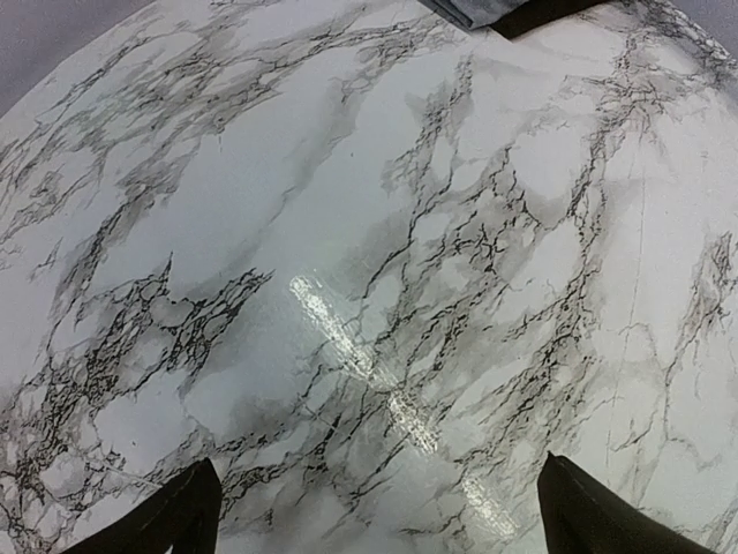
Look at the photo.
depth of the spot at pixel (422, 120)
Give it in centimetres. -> 21.2
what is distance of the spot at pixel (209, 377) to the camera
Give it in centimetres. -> 16.7
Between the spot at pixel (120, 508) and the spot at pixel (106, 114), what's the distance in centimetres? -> 25.6
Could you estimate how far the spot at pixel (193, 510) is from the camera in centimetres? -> 7.7
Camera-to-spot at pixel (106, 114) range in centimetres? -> 21.8
